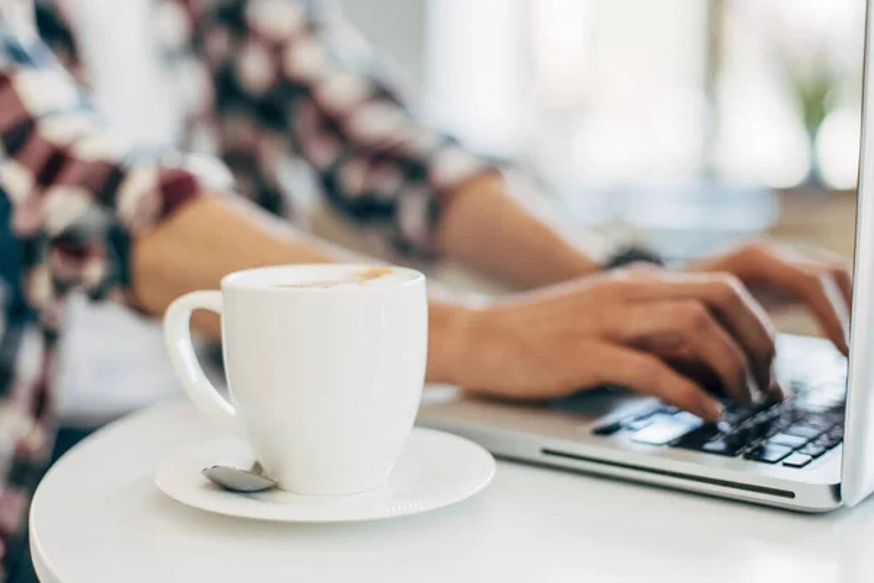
Q: Of the white saucer and the wristwatch, which is a longer way from the camera?
(A) the white saucer
(B) the wristwatch
A: B
Q: At what distance from the camera does the laptop keyboard appear?
(A) 75 centimetres
(B) 150 centimetres
A: A
Q: Is pixel (392, 216) more in the foreground than the white coffee cup?
(A) No
(B) Yes
A: A
Q: What is the depth value of pixel (343, 462)?
(A) 68 centimetres
(B) 95 centimetres
(C) 134 centimetres
A: A
Q: Find the distance between pixel (60, 35) and the camera.
(A) 778 centimetres
(B) 410 centimetres
(C) 114 centimetres
(D) 216 centimetres
A: C
Q: Compute the norm of the vector from the white saucer at (399, 494) to the laptop keyboard at (746, 429).
(A) 11 centimetres
(B) 19 centimetres
A: B
Q: Pixel (220, 486) is how far from the camera?
(A) 34 centimetres
(B) 8 centimetres
(C) 68 centimetres
(D) 17 centimetres
A: C
